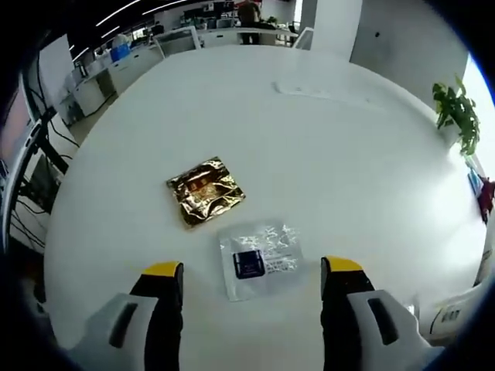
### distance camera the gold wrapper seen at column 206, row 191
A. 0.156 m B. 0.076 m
A. 0.156 m

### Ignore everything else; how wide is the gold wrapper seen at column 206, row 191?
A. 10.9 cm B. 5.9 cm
B. 5.9 cm

